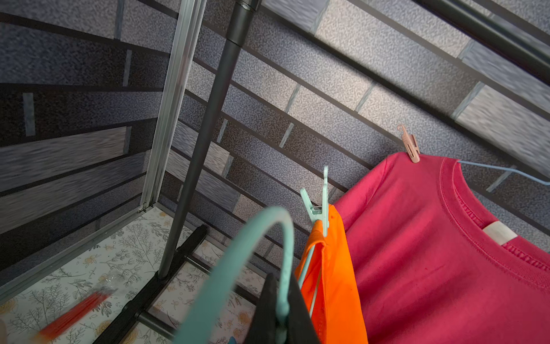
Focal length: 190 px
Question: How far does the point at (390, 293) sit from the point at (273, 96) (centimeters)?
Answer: It's about 47.7 cm.

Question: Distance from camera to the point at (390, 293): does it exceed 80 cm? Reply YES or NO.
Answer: NO.

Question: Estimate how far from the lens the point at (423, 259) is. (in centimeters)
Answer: Approximately 34.5 cm.

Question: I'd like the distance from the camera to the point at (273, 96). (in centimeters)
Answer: 49.4 cm.

